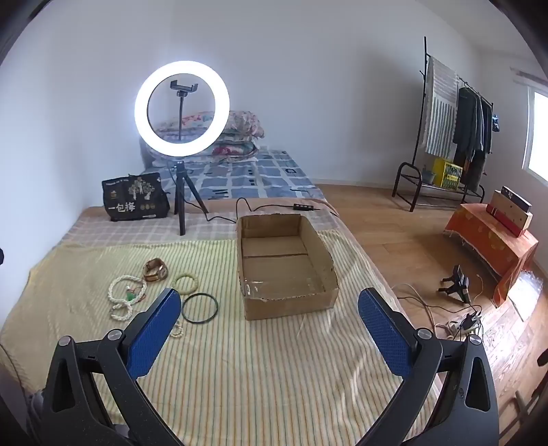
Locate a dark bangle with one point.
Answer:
(199, 308)

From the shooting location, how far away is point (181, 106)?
430mm

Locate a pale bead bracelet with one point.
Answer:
(187, 283)

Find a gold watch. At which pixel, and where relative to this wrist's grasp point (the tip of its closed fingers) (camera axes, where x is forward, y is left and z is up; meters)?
[155,269], offset (0.296, 0.262, -0.058)

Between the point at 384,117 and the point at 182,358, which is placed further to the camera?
the point at 384,117

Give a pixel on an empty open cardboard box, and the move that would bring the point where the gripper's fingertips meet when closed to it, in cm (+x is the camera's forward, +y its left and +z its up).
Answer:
(283, 266), offset (32.6, -2.8, -4.6)

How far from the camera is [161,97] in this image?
49.59 inches

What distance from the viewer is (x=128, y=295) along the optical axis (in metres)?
0.350

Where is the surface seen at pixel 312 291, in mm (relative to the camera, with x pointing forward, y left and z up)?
(390, -84, -122)

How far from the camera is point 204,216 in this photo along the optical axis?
0.640 metres

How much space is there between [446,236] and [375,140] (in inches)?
43.21

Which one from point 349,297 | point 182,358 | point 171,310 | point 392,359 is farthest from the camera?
point 349,297

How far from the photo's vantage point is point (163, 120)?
54.79 inches

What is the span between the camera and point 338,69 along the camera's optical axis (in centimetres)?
135.9

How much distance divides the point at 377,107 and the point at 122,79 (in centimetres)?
200.5

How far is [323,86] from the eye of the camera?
1.451 meters

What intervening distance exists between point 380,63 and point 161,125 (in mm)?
1920

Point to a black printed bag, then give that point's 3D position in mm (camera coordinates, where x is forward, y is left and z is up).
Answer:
(135, 196), at (578, 432, 102)

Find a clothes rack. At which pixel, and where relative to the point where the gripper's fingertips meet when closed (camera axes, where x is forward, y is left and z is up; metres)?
[424, 85], offset (0.978, -1.313, 1.243)

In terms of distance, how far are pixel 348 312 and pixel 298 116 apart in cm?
165.6

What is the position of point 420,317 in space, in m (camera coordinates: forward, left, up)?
(0.665, -0.636, -0.375)

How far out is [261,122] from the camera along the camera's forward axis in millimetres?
1599
